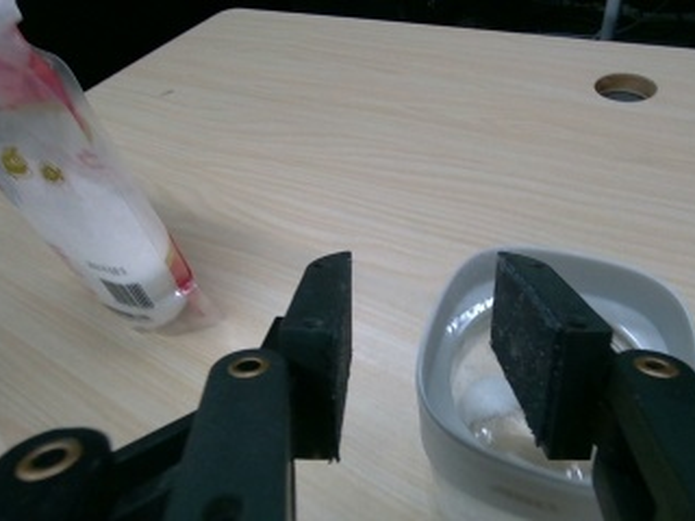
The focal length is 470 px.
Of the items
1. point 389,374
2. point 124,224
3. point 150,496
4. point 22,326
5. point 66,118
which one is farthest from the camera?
point 22,326

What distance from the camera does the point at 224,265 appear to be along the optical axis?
0.329 meters

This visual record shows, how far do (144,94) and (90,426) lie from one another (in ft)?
1.278

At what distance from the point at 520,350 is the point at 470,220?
0.243 m

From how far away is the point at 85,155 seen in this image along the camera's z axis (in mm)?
204

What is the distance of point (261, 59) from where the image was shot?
1.779ft

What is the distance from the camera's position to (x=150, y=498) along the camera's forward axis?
0.201 ft

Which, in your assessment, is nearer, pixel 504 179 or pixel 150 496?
pixel 150 496

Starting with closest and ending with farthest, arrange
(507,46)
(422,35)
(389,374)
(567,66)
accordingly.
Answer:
(389,374)
(567,66)
(507,46)
(422,35)

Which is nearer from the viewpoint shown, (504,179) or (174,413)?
(174,413)

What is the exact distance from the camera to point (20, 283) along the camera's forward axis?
356mm

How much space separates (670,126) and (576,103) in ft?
0.245

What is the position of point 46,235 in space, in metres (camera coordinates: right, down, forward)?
(-0.150, -0.013, 0.249)

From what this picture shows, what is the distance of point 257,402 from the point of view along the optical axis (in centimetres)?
6.3

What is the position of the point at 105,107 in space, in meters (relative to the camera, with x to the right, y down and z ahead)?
(-0.260, -0.166, 0.529)

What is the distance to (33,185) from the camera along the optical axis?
0.720 feet

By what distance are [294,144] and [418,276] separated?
18.9 centimetres

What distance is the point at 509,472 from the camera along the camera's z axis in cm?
11.8

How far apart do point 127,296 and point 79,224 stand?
4.8 cm

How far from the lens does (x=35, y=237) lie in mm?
390

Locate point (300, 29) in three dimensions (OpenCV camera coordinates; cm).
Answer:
(-5.6, -28.5, 58.5)

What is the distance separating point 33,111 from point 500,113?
0.329 meters

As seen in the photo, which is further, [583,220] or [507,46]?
[507,46]
